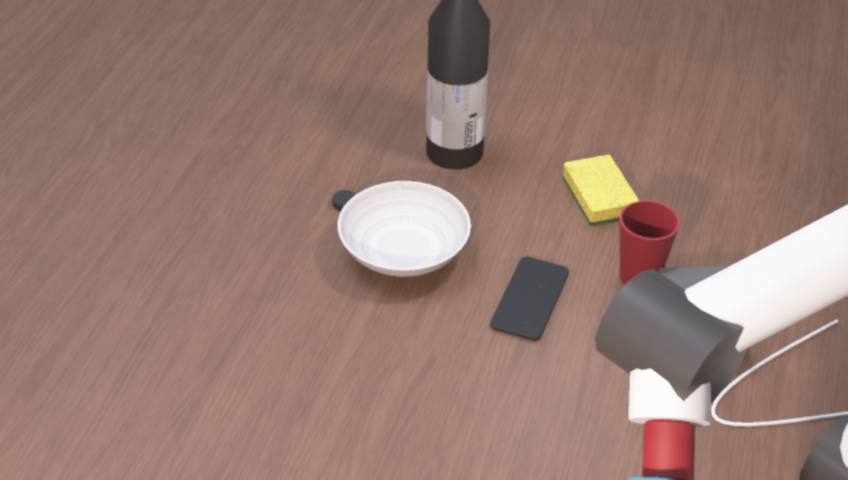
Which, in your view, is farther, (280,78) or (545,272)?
(280,78)

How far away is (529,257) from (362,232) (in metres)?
0.237

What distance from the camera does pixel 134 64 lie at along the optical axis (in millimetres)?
2130

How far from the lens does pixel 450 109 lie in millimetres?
1863

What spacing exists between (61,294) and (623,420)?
765 millimetres

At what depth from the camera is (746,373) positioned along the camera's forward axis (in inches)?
64.52

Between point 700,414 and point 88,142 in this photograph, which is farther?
point 88,142

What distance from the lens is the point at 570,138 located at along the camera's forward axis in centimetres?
199.8

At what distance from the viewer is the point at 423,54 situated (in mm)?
2161

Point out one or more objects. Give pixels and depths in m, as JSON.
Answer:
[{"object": "cup", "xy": [647, 226], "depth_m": 1.751}, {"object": "phone", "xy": [529, 298], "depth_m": 1.728}]

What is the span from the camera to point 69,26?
2211 millimetres

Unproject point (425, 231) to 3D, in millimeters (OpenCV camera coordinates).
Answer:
(2, -12, 1829)

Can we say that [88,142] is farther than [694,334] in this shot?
Yes

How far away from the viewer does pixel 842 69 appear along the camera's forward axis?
2143 mm

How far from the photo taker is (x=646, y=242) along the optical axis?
1.677 meters

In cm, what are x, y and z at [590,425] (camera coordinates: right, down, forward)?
(20.4, 22.8, 157.9)

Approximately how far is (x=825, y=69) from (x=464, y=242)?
0.784 meters

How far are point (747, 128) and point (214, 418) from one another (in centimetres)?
96.8
